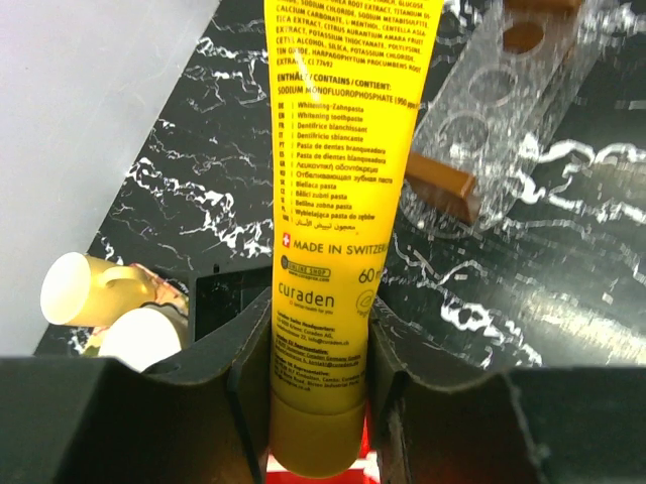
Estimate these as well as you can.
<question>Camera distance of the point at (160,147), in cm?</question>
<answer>58.2</answer>
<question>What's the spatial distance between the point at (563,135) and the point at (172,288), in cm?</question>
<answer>45.9</answer>
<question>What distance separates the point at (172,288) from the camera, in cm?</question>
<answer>49.2</answer>
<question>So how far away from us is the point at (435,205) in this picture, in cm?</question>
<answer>37.6</answer>
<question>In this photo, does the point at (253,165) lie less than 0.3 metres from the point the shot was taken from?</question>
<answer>no</answer>
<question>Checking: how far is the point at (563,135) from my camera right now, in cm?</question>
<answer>35.8</answer>
